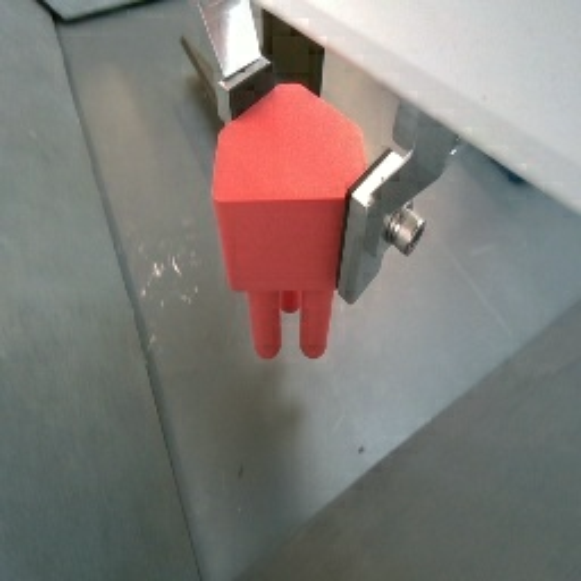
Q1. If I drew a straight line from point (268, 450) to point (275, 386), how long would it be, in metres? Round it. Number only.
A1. 0.03

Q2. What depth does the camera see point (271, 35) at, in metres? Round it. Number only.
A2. 0.40

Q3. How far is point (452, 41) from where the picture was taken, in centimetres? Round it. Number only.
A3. 7

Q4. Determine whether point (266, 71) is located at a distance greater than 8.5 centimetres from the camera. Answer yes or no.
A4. Yes.

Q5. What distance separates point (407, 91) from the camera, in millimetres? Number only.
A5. 76

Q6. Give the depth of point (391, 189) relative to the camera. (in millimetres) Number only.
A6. 105

